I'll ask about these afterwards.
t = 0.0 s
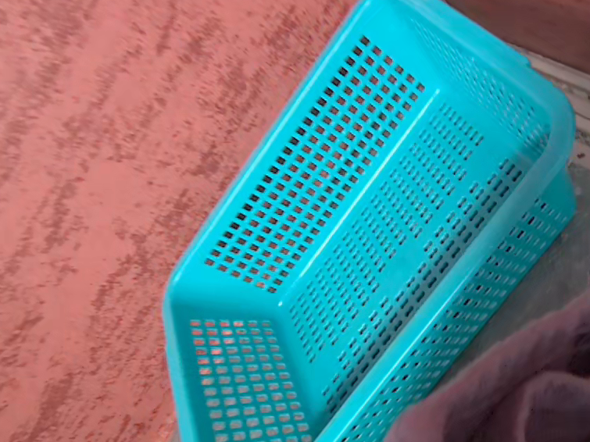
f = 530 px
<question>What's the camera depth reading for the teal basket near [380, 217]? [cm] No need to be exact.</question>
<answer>49 cm</answer>
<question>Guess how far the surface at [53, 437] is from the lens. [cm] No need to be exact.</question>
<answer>64 cm</answer>
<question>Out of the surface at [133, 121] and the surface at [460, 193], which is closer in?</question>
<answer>the surface at [460, 193]</answer>
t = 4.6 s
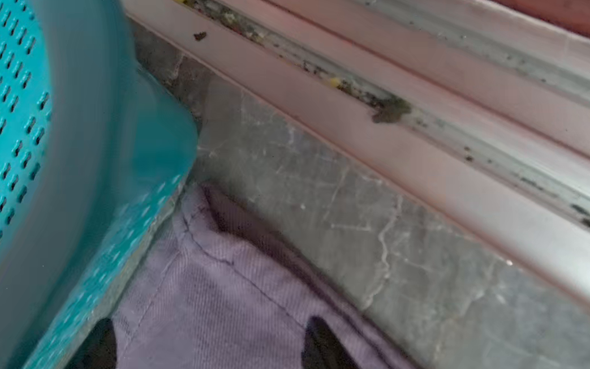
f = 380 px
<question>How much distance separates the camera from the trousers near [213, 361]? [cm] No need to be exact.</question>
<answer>16 cm</answer>
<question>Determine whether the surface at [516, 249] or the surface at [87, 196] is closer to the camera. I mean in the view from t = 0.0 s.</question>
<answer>the surface at [516, 249]</answer>
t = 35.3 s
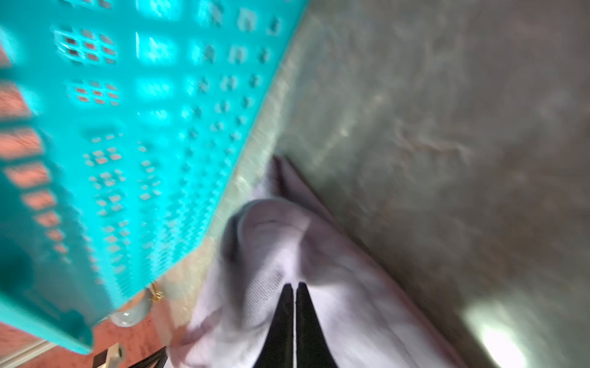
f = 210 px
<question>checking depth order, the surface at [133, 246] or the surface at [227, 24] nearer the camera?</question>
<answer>the surface at [227, 24]</answer>
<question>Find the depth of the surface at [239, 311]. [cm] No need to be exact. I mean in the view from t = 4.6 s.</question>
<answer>16 cm</answer>
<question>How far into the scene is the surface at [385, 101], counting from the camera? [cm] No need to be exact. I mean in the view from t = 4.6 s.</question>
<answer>16 cm</answer>
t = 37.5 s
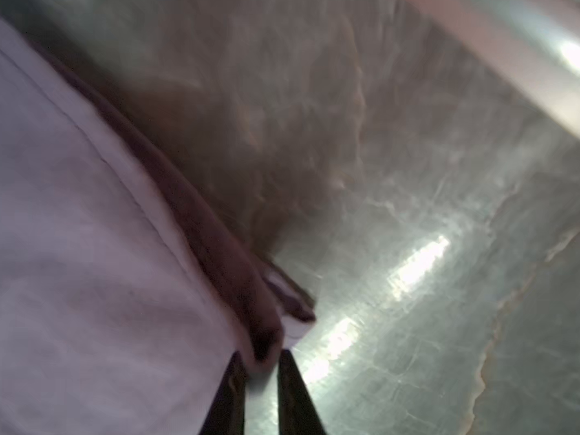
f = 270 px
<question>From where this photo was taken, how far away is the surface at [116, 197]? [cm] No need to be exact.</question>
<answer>12 cm</answer>
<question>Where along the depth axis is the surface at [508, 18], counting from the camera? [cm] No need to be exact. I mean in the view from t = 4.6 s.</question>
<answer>17 cm</answer>
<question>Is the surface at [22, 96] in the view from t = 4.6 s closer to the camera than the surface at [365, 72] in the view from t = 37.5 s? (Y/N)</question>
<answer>N</answer>
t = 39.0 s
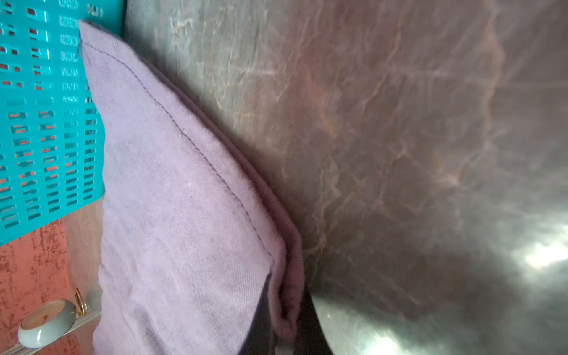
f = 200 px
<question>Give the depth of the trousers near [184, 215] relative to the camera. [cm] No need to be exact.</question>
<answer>12 cm</answer>
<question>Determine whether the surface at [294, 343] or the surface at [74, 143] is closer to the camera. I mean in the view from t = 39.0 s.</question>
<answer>the surface at [294, 343]</answer>
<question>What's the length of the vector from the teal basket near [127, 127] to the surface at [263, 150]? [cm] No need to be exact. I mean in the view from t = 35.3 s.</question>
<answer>7 cm</answer>
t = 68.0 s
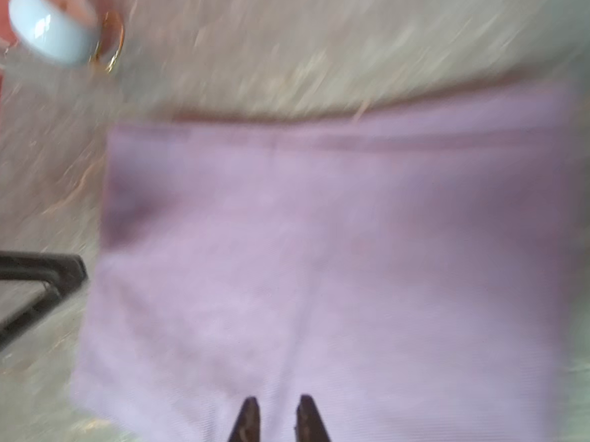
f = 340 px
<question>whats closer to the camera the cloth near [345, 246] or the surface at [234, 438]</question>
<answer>the surface at [234, 438]</answer>
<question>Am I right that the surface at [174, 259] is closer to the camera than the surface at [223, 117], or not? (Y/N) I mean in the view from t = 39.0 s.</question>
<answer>N</answer>
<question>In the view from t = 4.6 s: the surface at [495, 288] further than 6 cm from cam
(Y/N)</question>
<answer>Y</answer>
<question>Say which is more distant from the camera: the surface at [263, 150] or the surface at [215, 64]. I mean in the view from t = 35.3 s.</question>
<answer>the surface at [263, 150]</answer>
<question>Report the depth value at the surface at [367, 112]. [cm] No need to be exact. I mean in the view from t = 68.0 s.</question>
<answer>23 cm</answer>
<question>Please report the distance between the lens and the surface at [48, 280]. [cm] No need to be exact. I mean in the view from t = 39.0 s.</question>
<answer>58 cm</answer>
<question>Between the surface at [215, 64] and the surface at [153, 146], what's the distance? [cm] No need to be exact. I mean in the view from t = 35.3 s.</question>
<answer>4 cm</answer>
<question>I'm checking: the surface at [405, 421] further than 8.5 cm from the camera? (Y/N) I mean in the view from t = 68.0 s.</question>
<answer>Y</answer>
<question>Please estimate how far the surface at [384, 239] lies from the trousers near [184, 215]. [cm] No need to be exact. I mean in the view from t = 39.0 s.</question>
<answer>11 cm</answer>
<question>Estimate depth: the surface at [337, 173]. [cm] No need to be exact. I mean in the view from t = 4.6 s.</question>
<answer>14 cm</answer>
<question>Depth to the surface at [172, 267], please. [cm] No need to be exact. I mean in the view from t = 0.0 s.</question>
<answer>60 cm</answer>
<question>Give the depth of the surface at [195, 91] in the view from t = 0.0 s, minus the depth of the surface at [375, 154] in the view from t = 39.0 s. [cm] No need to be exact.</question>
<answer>45 cm</answer>
